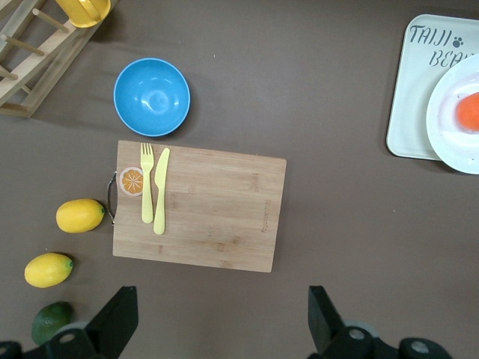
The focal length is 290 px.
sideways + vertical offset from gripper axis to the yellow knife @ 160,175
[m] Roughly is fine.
0.15 left, 0.04 up
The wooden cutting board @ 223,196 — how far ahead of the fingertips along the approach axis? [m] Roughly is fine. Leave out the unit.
0.41
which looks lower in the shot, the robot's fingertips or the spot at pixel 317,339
the spot at pixel 317,339
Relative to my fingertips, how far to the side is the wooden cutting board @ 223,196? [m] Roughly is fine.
0.03 left
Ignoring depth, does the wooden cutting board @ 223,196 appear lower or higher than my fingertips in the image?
higher
